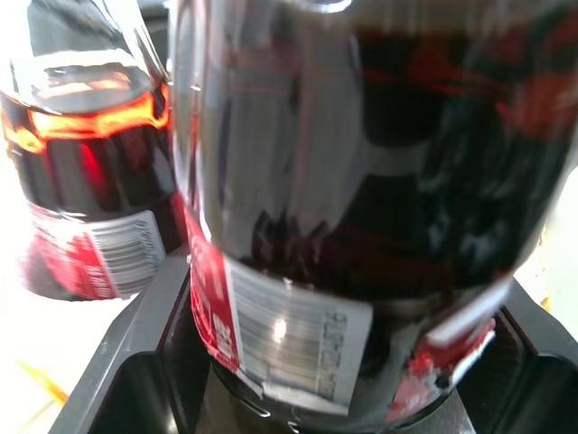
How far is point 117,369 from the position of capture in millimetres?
57

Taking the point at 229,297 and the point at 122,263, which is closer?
the point at 229,297

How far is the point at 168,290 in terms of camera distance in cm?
6.9

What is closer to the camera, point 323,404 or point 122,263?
point 323,404

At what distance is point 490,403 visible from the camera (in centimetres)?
6.5

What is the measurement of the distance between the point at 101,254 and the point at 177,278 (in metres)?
0.03

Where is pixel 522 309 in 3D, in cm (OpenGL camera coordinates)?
(4.3, -1.7, -6.5)

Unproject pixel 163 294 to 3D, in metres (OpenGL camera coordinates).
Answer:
(-0.024, -0.014, -0.068)

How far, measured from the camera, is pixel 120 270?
9.0 cm

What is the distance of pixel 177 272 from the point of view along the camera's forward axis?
0.07 m

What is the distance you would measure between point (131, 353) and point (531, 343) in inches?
2.62

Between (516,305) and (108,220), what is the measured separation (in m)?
0.09

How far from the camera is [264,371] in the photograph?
0.06 m

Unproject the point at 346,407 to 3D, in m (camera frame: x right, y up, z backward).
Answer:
(0.009, -0.030, -0.057)

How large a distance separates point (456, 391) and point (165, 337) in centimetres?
5.6

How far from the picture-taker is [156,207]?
0.291 feet

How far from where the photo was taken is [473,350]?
0.201 ft

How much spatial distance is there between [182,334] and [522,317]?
61 millimetres

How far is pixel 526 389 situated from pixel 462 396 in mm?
12

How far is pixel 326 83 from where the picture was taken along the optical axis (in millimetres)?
40
